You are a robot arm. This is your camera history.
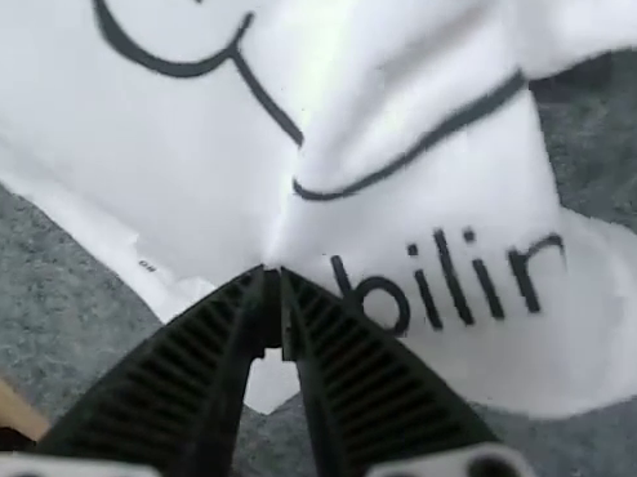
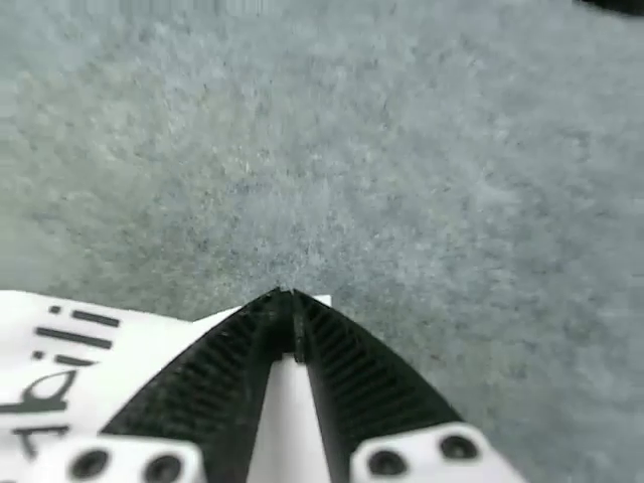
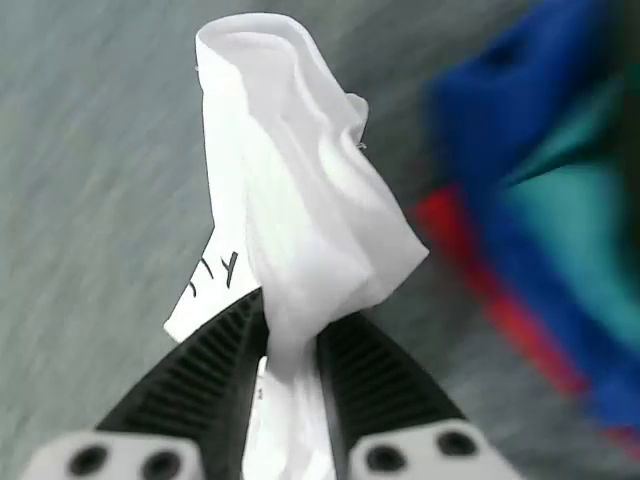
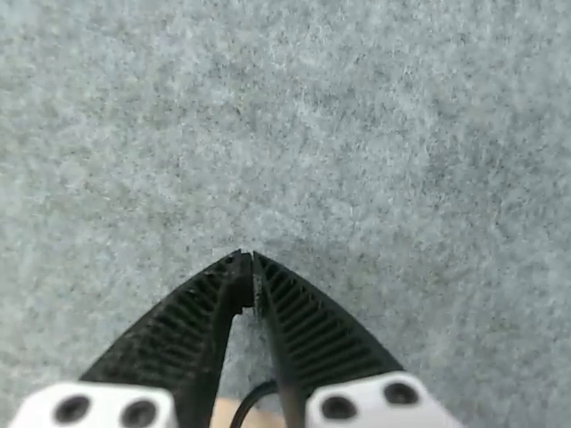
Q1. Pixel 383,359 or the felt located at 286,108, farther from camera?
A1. the felt located at 286,108

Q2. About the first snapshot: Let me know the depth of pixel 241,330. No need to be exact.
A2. 11 cm

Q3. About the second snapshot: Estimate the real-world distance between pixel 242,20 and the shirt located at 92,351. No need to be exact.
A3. 13 cm

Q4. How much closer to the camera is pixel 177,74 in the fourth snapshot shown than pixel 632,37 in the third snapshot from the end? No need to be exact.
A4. 4 cm

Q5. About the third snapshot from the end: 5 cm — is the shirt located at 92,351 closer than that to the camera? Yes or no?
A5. no

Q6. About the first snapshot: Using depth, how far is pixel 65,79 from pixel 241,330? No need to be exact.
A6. 7 cm

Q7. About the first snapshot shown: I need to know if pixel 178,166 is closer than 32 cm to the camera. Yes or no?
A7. yes

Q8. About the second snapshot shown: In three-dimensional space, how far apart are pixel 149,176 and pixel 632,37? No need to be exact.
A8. 20 cm

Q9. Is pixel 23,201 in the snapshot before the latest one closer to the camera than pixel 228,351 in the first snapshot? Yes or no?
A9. no

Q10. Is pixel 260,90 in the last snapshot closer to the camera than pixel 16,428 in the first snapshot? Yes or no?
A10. yes

